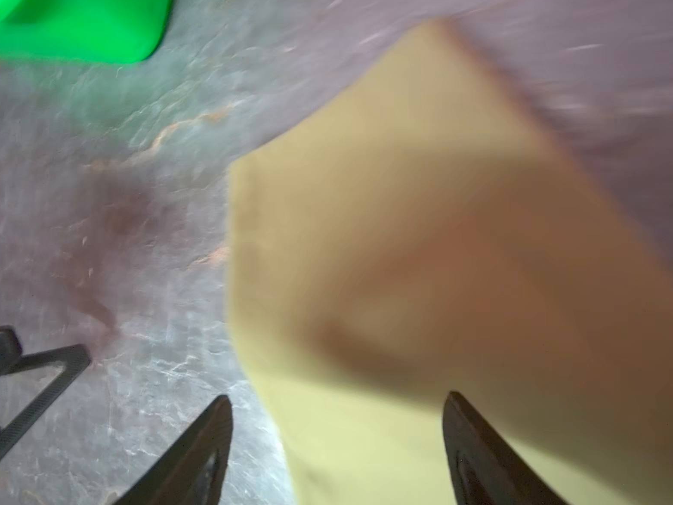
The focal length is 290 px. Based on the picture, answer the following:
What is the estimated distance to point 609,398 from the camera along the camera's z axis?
12.7 centimetres

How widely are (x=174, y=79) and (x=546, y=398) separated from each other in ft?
1.04

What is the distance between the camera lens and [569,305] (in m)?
0.13

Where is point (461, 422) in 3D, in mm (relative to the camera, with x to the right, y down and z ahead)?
(35, 45, 83)

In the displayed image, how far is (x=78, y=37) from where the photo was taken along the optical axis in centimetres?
20.5

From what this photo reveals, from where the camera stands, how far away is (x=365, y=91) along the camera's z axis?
0.17 meters

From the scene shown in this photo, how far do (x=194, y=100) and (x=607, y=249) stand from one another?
0.898ft

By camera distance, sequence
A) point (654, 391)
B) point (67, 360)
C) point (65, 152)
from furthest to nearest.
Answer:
point (65, 152) > point (67, 360) > point (654, 391)

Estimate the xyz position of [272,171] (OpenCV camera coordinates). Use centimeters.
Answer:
(-4.3, -5.1, 19.4)

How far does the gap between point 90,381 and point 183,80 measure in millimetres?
247

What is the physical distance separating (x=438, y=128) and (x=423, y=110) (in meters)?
0.01

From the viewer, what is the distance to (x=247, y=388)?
190mm

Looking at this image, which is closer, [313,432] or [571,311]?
[571,311]

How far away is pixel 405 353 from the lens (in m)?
0.15

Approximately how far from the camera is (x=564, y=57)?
14.0cm

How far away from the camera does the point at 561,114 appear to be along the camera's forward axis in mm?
139

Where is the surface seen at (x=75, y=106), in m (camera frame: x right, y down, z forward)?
(-0.257, -0.134, 0.280)

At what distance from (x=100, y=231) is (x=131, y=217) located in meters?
0.04

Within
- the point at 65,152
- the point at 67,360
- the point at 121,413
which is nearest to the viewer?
the point at 67,360

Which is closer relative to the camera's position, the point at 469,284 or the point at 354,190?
the point at 469,284

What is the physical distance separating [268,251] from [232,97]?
0.369ft

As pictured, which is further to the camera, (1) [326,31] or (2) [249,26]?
(2) [249,26]

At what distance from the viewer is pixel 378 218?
0.545ft
